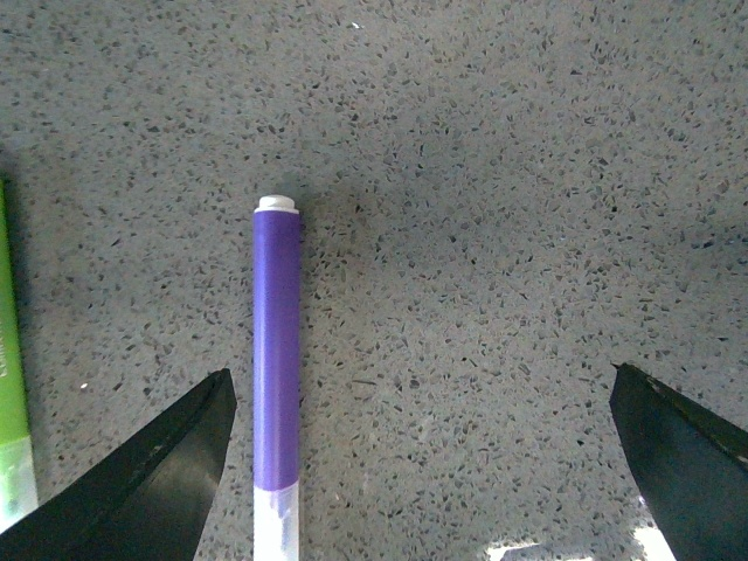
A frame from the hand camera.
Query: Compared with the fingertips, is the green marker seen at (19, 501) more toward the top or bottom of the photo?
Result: Bottom
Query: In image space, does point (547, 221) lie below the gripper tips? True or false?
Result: False
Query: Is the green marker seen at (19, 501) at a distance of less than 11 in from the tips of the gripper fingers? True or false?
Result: True
